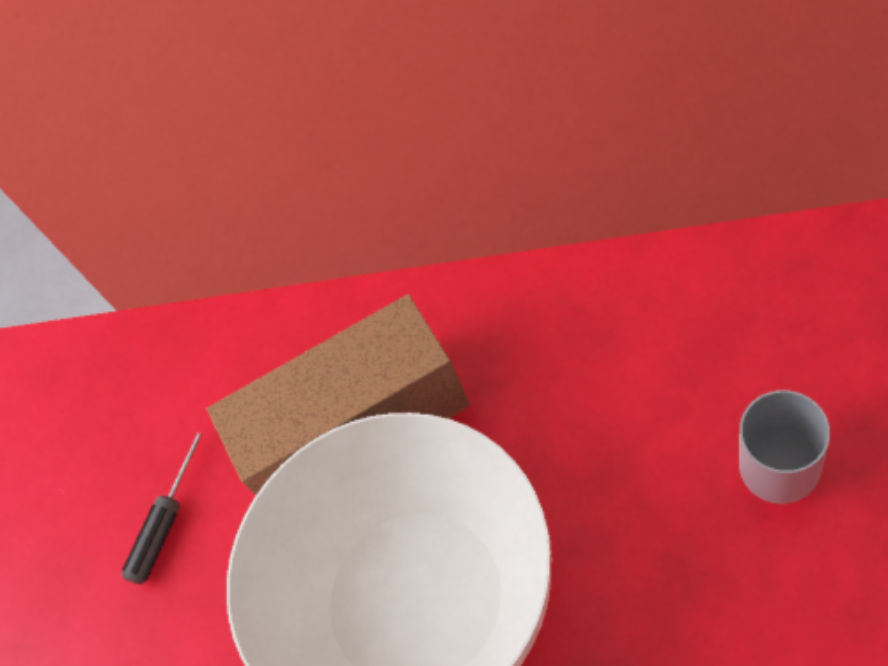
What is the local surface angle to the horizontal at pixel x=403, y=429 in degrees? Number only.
81
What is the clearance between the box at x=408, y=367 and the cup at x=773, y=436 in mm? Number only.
228
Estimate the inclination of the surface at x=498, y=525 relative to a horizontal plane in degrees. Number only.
45
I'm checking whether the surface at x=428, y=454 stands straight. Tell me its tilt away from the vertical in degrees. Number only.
29
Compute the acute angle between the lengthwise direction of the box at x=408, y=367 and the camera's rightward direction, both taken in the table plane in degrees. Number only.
28
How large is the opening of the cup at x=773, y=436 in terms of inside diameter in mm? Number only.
63
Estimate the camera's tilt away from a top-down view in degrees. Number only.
30
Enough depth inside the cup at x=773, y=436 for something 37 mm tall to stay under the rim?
Yes
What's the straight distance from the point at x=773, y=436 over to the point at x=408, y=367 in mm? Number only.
298
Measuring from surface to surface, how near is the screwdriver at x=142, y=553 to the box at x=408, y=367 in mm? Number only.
37
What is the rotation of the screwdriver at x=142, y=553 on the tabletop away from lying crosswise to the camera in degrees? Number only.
70
